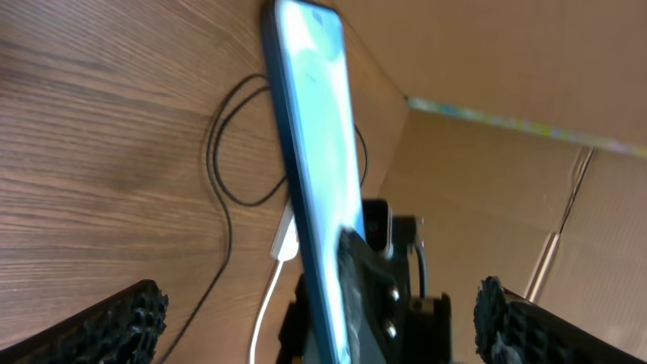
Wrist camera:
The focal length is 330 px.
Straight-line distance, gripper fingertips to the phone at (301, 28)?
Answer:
about 3.3 inches
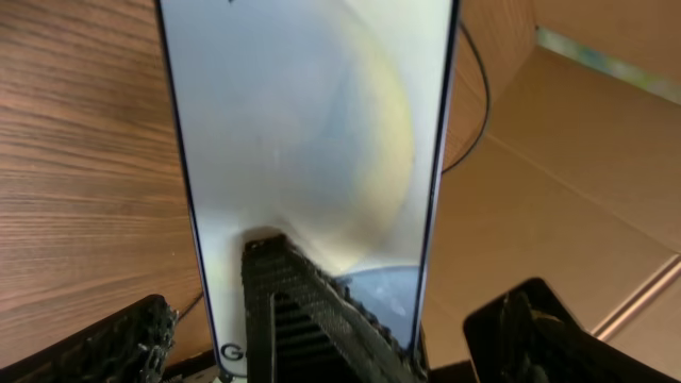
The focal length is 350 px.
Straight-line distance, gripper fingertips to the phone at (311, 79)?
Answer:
about 2.5 inches
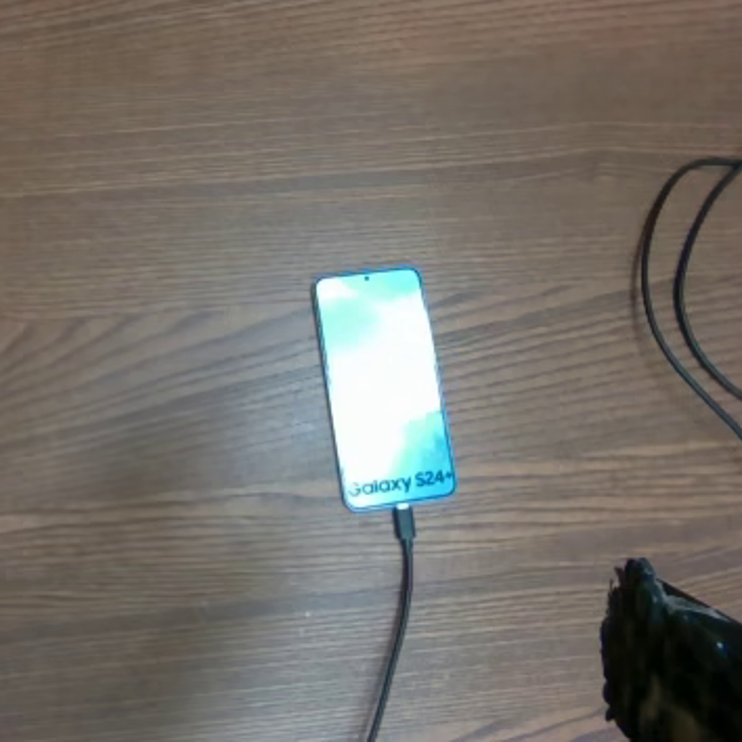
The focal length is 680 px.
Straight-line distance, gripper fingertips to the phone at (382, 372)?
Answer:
about 14.5 inches
